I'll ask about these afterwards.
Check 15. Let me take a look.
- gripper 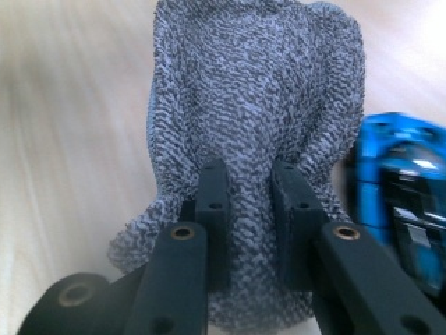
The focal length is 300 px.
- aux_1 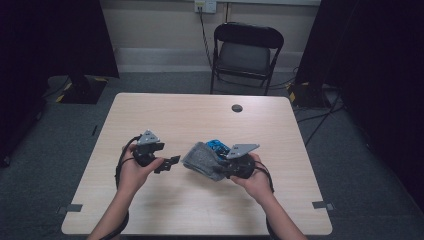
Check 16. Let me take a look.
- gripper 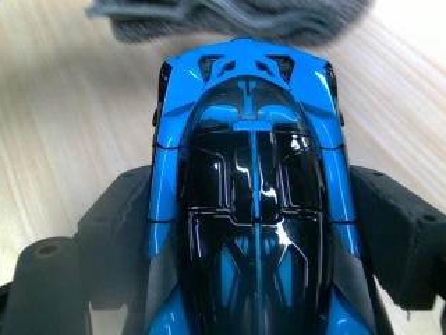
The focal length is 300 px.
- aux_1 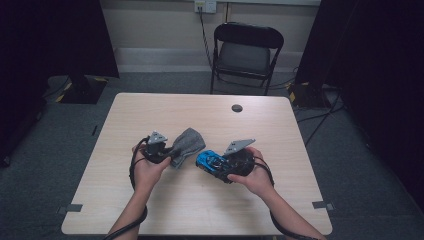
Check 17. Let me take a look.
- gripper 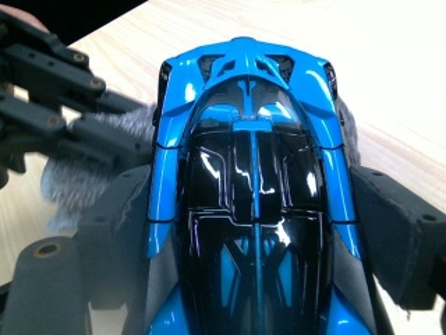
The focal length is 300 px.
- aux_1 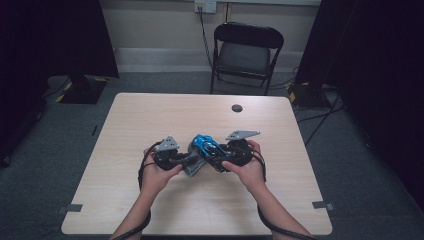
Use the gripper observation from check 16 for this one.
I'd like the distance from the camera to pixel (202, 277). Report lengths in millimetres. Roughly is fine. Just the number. 75
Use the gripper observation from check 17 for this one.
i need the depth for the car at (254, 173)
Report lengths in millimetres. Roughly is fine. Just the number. 80
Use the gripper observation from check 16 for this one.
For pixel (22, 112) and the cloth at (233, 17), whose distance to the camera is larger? pixel (22, 112)
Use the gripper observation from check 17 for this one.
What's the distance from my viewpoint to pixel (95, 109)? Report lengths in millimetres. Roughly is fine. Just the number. 154
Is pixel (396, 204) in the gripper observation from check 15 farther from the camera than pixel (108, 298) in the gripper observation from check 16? Yes.
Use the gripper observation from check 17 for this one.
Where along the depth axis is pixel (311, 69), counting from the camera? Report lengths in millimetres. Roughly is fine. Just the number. 95
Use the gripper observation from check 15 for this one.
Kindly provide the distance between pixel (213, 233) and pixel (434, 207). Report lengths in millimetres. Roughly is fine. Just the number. 124
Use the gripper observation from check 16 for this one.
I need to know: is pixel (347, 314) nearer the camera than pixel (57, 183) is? Yes.
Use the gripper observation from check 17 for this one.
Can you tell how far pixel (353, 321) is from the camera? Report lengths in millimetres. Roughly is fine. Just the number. 70
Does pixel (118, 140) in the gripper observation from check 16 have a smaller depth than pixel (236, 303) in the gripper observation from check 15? No.
